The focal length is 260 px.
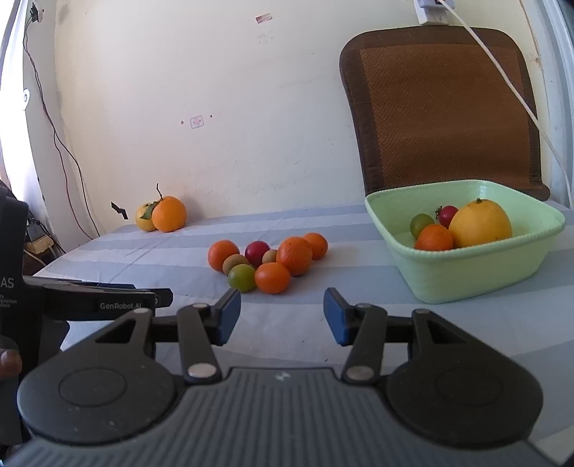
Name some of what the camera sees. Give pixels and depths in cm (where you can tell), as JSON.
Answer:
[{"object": "green fruit", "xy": [242, 277], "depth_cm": 24.4}, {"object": "striped cloth", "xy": [323, 334]}, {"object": "big yellow fruit", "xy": [480, 223], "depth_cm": 16.9}]

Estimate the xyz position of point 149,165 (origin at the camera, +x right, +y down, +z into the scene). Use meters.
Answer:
(-0.328, -0.162, 0.597)

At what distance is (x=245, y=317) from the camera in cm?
21.5

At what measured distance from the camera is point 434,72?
0.328 meters

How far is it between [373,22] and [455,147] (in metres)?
0.262

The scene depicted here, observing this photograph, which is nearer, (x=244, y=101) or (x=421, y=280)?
(x=421, y=280)

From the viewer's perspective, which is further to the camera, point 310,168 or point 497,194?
point 310,168

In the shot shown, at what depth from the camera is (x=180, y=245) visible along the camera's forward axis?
432mm

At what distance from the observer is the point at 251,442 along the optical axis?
0.036 metres

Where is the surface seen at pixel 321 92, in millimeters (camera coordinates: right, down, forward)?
(72, -242, 425)

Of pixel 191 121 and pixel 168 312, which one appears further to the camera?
pixel 191 121

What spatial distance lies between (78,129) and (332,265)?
2.844 feet

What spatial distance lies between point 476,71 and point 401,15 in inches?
6.35

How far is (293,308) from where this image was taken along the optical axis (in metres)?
0.213

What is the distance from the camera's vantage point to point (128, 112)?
55.3 centimetres

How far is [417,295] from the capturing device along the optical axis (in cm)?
17.9

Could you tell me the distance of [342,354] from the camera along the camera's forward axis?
0.507 feet

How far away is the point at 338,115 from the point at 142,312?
447 millimetres
